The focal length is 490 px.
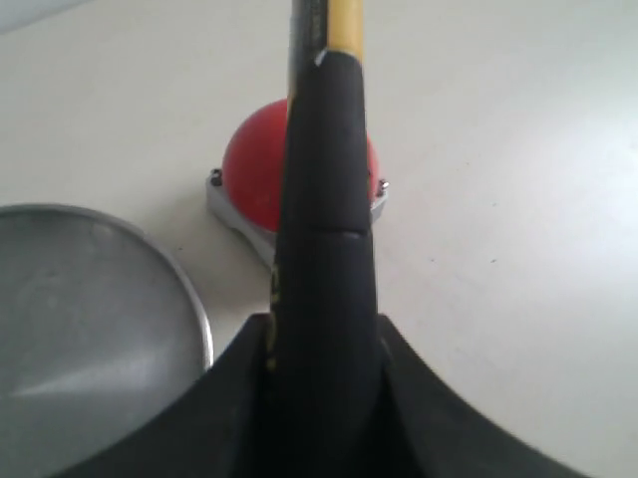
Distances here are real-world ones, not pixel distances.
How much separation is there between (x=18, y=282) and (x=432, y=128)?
0.949 feet

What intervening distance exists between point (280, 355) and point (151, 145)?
284mm

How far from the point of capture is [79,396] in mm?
248

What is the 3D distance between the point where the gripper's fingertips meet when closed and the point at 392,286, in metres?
0.186

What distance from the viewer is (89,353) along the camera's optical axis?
10.20 inches

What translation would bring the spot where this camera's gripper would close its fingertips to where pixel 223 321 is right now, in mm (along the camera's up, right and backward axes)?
(-27, -54, -158)

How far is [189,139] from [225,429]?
11.72 inches

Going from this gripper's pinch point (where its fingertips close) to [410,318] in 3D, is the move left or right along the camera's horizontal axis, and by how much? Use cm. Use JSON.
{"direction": "right", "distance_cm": 5.3}

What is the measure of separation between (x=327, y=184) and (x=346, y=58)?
0.111 feet

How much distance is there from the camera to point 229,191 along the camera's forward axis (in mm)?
256

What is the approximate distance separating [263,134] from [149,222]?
0.102m

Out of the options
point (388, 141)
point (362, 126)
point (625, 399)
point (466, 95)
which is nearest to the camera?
point (362, 126)

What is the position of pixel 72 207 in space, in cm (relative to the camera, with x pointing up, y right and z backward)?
(0.5, -14.3, -28.9)

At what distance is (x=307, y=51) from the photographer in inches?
4.40

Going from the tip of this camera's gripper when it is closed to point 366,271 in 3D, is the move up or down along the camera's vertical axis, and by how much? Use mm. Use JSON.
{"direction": "up", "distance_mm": 22}

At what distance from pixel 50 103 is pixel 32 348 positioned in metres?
0.178

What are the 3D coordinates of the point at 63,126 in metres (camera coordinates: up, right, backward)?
(0.061, -0.173, -0.339)

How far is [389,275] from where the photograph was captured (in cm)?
30.3

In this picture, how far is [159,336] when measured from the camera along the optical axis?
26.4 cm

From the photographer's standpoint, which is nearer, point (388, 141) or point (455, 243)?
point (455, 243)

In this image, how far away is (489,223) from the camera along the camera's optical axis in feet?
1.088

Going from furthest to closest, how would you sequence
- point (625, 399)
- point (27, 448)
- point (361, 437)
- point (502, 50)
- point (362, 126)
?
point (502, 50)
point (625, 399)
point (27, 448)
point (362, 126)
point (361, 437)

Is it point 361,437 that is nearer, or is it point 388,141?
point 361,437

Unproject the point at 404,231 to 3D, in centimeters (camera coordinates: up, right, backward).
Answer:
(-1.0, 5.7, -32.2)

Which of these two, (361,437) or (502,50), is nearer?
(361,437)

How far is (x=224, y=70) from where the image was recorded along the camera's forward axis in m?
0.382

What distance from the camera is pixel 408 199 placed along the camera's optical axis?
1.102 feet
